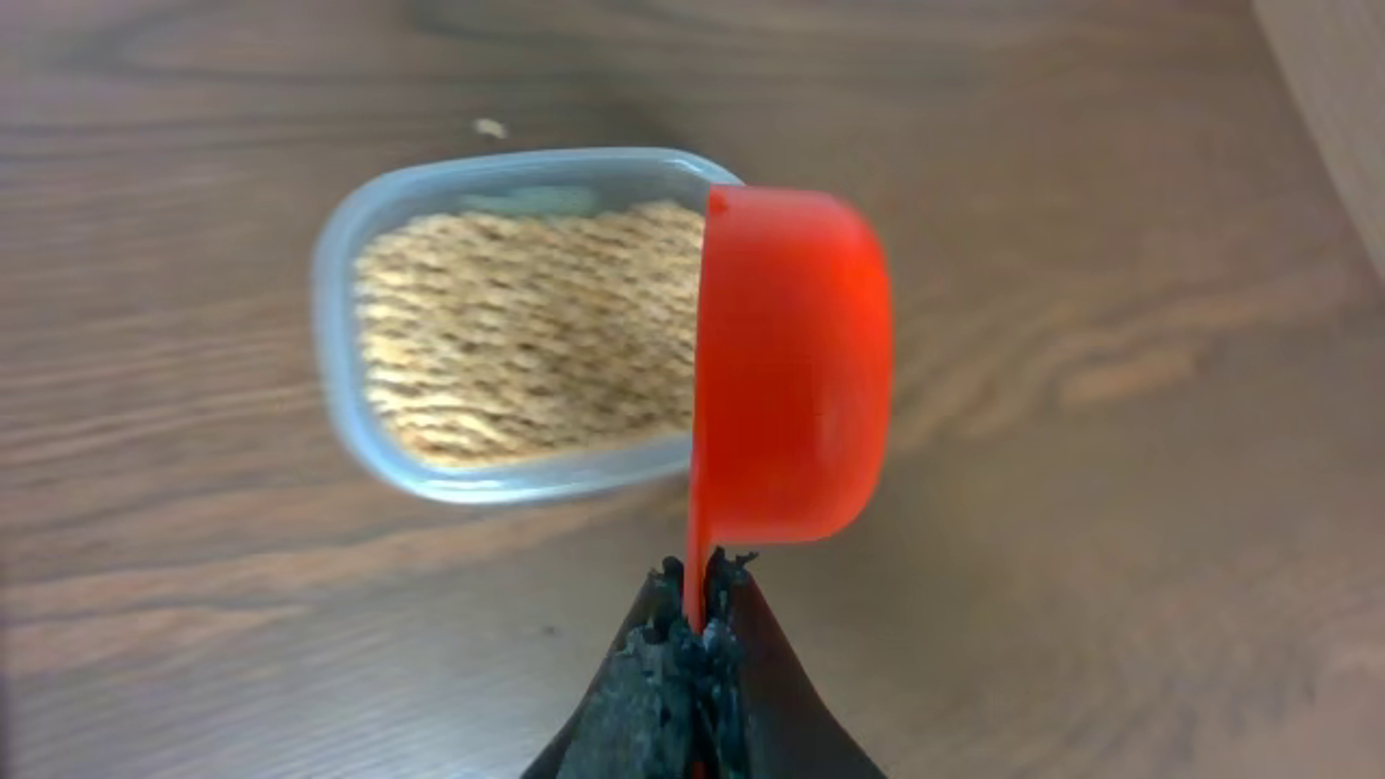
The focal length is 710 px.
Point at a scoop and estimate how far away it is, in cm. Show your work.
Pixel: (790, 407)
Edges: (695, 406), (885, 415)
Size in pixels = √((885 − 695)² + (415 − 406)²) = 190 px
Actual size ≈ 2.7 cm
Distance from the camera = focal length × actual size / size in pixels = 710 × 2.7 / 190 = 10.1 cm
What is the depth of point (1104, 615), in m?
0.344
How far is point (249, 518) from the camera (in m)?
0.268
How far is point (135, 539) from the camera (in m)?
0.257
